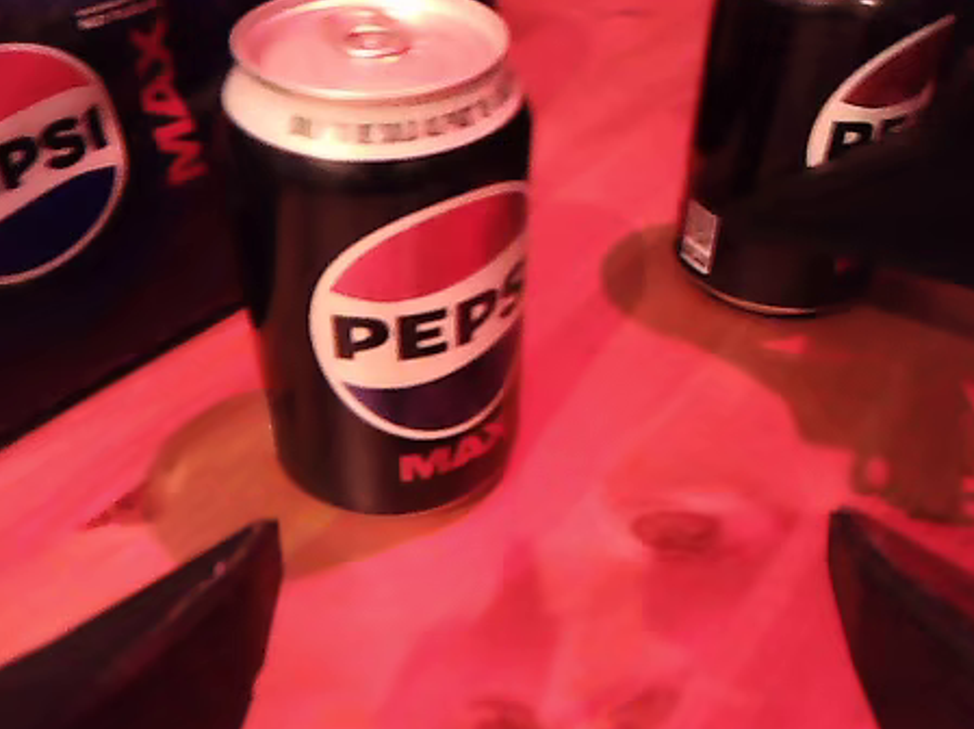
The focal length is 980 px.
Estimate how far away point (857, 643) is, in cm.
12.1
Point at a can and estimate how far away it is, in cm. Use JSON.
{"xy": [376, 111], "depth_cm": 17.9}
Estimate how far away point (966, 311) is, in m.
0.320
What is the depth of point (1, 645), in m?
0.218
